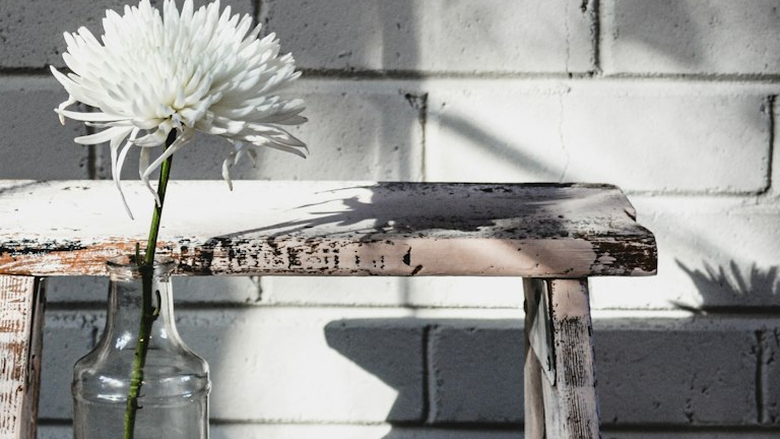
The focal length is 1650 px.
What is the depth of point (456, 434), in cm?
116.6
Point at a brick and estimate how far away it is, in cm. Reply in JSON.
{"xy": [601, 134], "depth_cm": 115.9}
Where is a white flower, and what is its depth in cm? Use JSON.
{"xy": [180, 84], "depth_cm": 84.0}
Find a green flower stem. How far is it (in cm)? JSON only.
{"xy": [134, 396], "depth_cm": 87.7}
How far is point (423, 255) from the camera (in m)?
0.889
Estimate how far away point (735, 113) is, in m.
1.156
